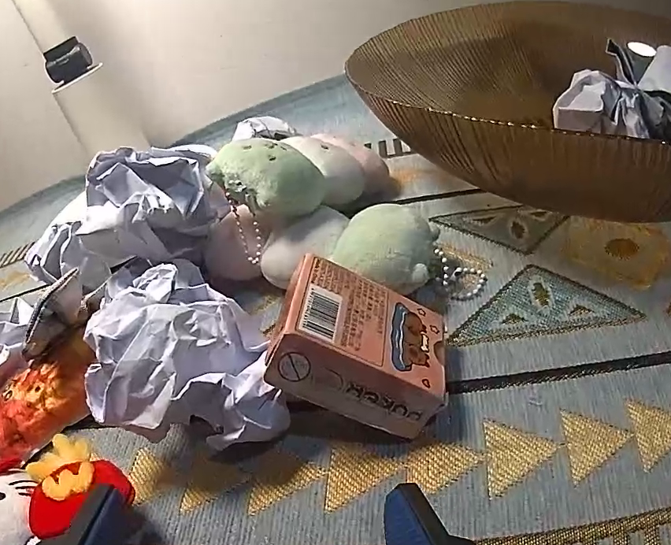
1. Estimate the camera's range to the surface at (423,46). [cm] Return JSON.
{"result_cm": 32.7}
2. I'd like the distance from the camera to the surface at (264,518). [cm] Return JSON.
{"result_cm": 14.2}
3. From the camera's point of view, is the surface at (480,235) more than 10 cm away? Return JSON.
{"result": true}
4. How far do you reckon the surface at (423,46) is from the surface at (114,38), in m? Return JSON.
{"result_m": 0.251}
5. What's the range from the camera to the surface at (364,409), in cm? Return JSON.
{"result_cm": 14.5}
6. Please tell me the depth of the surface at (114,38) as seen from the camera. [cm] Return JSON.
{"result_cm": 35.6}
